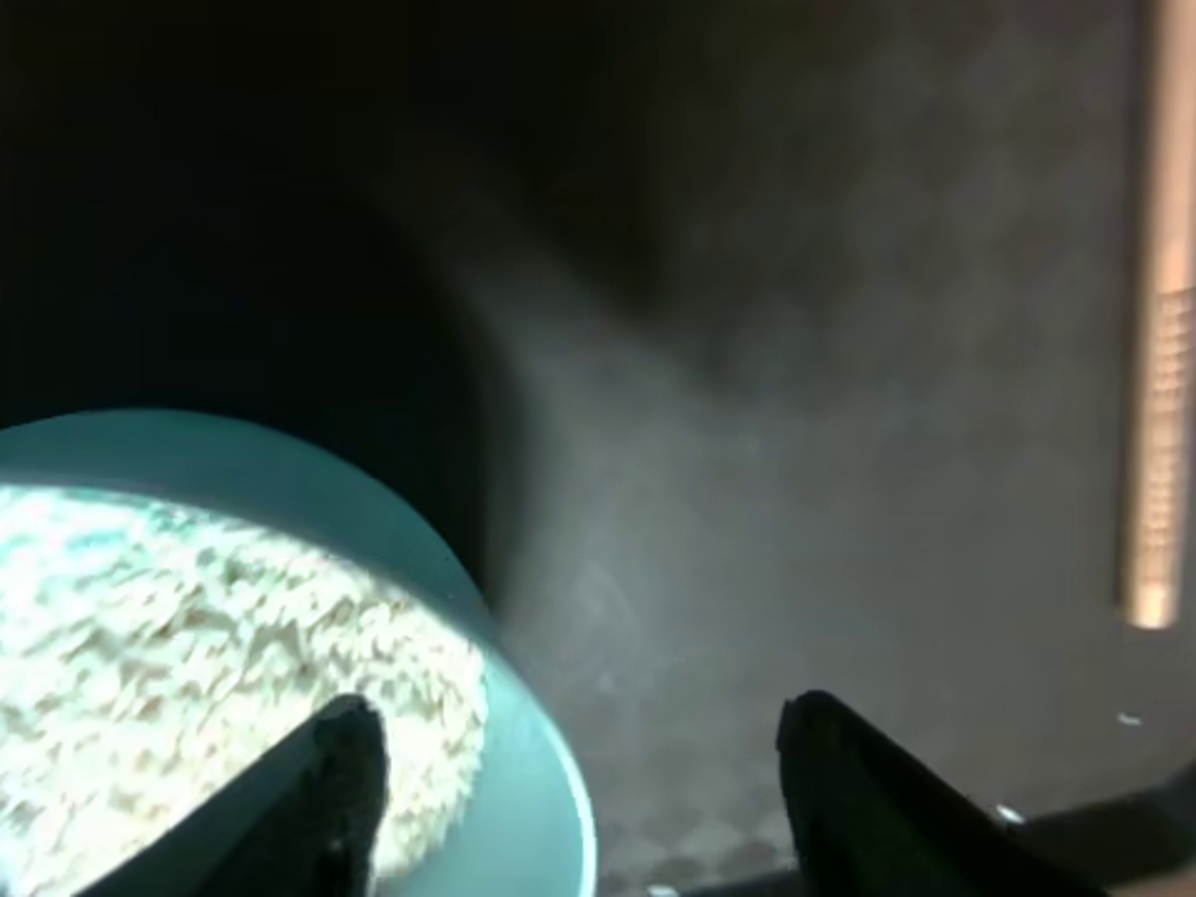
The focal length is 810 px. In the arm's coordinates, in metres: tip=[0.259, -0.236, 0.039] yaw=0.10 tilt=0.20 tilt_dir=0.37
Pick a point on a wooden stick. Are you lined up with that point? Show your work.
Wooden stick: pixel (1184, 73)
Spot straight below the gripper: (514, 544)
Error right in the image ≈ 0.103 m
Error up in the image ≈ 0.074 m
Image right, in the arm's axes = (cos(yaw), sin(yaw)) = (cos(0.10), sin(0.10)) = (0.995, 0.100)
Image up, in the arm's axes = (-sin(yaw), cos(yaw)) = (-0.100, 0.995)
Move = error right × image right + error up × image up = 0.103 × (0.995, 0.100) + 0.074 × (-0.100, 0.995) = (0.095, 0.084) m
Goal = tip + move = (0.259, -0.236) + (0.095, 0.084) = (0.354, -0.152) m
Distance to move = √(0.095² + 0.084²) = 0.127 m
Lined up (within 0.02 m)? 0.127 ≥ 0.02, so no
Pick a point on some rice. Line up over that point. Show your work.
Rice: pixel (110, 636)
Spot straight below the gripper: (514, 544)
Error right in the image ≈ -0.064 m
Error up in the image ≈ -0.009 m
Image right, in the arm's axes = (cos(yaw), sin(yaw)) = (cos(0.10), sin(0.10)) = (0.995, 0.100)
Image up, in the arm's axes = (-sin(yaw), cos(yaw)) = (-0.100, 0.995)
Move = error right × image right + error up × image up = -0.064 × (0.995, 0.100) + (-0.009) × (-0.100, 0.995) = (-0.063, -0.015) m
Goal = tip + move = (0.259, -0.236) + (-0.063, -0.015) = (0.196, -0.251) m
Distance to move = √((-0.063)² + (-0.015)²) = 0.065 m
Lined up before moving (within 0.02 m)? 0.065 ≥ 0.02, so no
